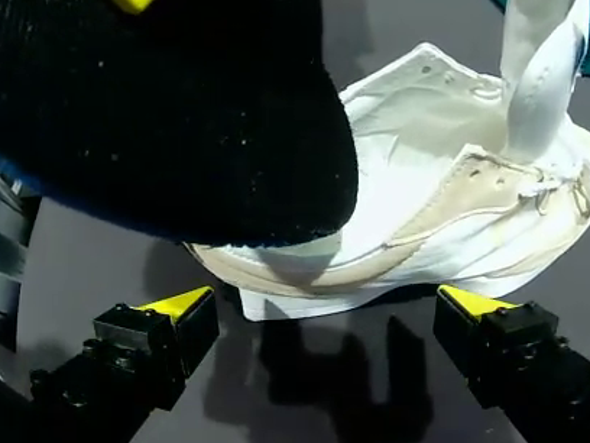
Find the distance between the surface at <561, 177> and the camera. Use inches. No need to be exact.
It's about 4 inches away.
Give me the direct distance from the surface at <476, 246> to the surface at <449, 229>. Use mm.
29 millimetres or so.
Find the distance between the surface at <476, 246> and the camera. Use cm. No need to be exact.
I'd estimate 12 centimetres.
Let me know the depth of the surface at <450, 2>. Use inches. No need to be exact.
It's 12 inches away.
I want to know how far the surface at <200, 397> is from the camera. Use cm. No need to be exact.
Estimated at 17 centimetres.
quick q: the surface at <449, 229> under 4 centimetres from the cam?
no
